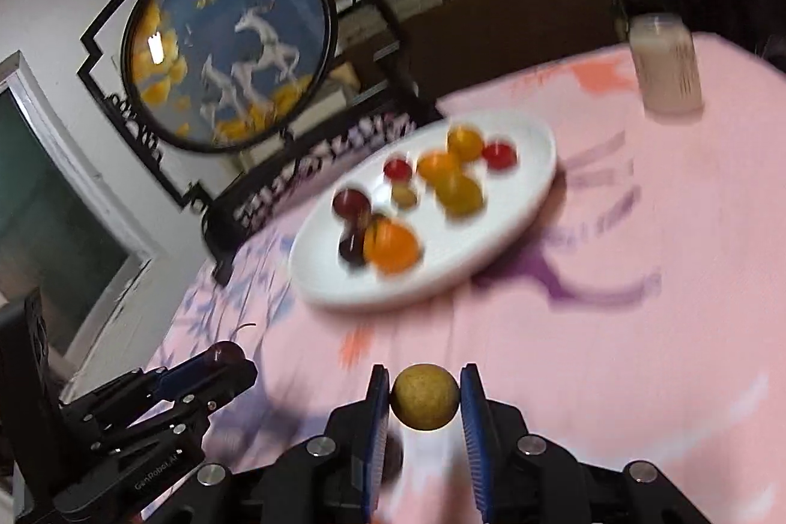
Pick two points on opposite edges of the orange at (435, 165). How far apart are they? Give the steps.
Actual size ≈ 3.7 cm
Endpoints: (419, 175), (454, 156)
Apparent size = √((454 - 419)² + (175 - 156)²) = 40 px
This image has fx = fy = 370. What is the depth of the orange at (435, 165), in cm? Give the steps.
Depth = focal length × actual size / apparent size = 370 × 3.7 / 40 = 34.2 cm
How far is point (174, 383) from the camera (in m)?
0.18
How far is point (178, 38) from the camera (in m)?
0.32
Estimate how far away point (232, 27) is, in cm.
33.5
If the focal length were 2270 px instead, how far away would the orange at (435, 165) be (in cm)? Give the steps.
Depth = focal length × actual size / apparent size = 2270 × 3.7 / 40 = 210.0 cm
